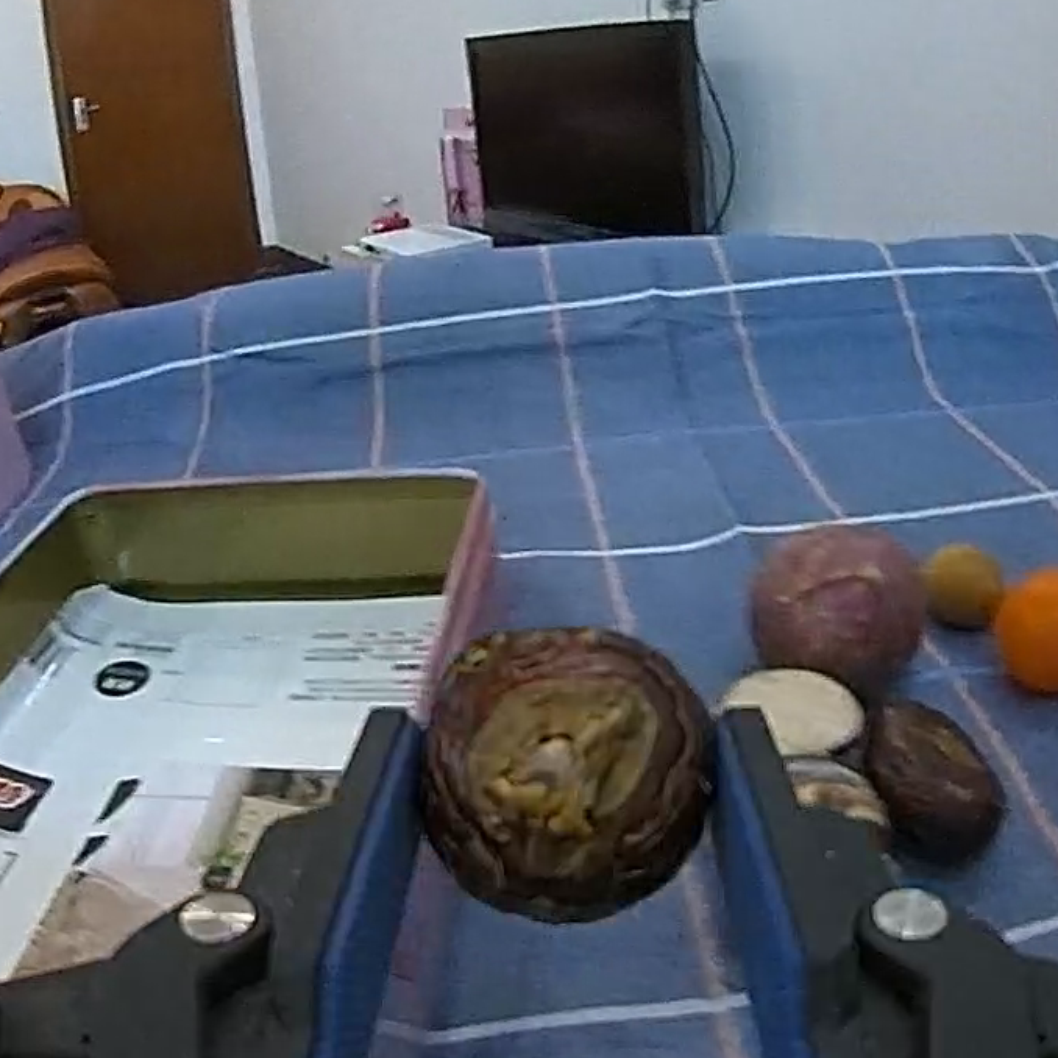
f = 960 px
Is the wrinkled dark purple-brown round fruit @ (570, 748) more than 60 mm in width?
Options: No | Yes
No
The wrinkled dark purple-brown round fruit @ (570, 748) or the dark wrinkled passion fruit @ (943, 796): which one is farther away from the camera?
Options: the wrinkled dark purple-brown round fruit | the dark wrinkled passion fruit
the dark wrinkled passion fruit
